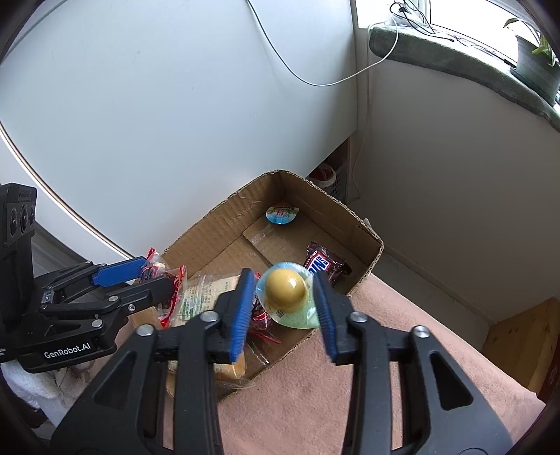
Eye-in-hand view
Prompt: From the viewpoint of this shot, is point x=209, y=111 under 20 inches away? Return a boolean.
Response: True

Prompt: Distance of point x=113, y=236 relative to point x=390, y=224? Tell me briefly.
Response: The distance is about 33.5 inches.

Prompt: If you measured straight from point x=209, y=111 to point x=447, y=120 with a ruler, what would you get? Tell me briefly.
Response: The distance is about 19.2 inches.

Prompt: Let me know the depth of point x=446, y=153. Tell me briefly.
Response: 15.8 inches or so.

Prompt: How far is point x=277, y=240 from me, looking through this camera? Tell me briefly.
Response: It's about 10.8 inches away.

Prompt: Need depth of point x=113, y=236 from the camera. Tell me briefly.
Response: 9.0 inches from the camera.

Prompt: Between point x=447, y=120 and point x=146, y=173, which is at greater depth? Tell me briefly.
Response: Point x=447, y=120, by depth.

